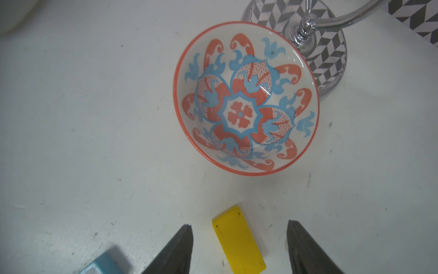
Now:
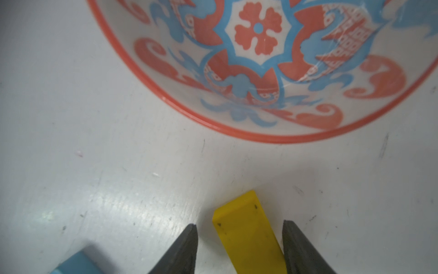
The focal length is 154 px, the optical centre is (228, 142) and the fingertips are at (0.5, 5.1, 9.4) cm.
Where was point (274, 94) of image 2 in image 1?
[247, 149]
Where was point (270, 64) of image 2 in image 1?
[246, 133]
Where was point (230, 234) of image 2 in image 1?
[223, 232]
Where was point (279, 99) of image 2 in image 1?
[250, 153]
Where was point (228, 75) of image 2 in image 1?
[223, 137]
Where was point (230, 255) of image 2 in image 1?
[223, 247]
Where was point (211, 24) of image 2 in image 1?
[215, 110]
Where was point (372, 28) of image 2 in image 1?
[290, 126]
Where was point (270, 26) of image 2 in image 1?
[246, 114]
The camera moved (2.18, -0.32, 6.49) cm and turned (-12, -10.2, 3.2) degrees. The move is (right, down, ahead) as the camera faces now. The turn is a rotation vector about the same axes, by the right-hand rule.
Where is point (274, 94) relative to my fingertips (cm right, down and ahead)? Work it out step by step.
In image 1: (247, 149)
Lens distortion: small, but non-square pixels can throw off triangulation
Depth by eye ≈ 9.5 cm
Right of the camera ≈ 2.8 cm
Down from the camera ≈ -2.8 cm
From the fingertips = (right, down, depth) - fingertips = (2.8, -2.8, 9.5) - (0.5, 5.1, 9.4) = (2.3, -7.9, 0.1) cm
Would closing now pinch that exact spot? no
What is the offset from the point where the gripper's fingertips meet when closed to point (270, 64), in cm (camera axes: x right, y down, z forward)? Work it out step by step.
In image 1: (246, 133)
Lens distortion: small, but non-square pixels can throw off triangulation
Depth by eye ≈ 9.8 cm
Right of the camera ≈ 2.7 cm
Down from the camera ≈ -4.7 cm
From the fingertips = (right, down, depth) - fingertips = (2.7, -4.7, 9.8) - (0.5, 5.1, 9.4) = (2.2, -9.8, 0.4) cm
Would closing now pinch that exact spot? no
